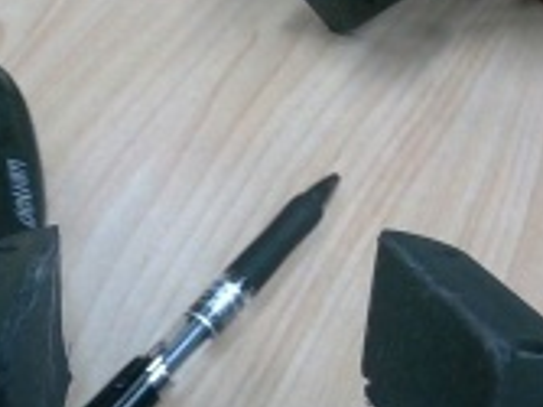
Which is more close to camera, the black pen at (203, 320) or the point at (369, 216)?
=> the black pen at (203, 320)
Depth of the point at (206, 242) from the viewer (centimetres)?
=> roughly 22.6 cm
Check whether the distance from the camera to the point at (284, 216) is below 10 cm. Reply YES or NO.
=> NO
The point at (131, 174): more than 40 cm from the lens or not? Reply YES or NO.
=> NO
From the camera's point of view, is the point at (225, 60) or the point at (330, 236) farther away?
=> the point at (225, 60)
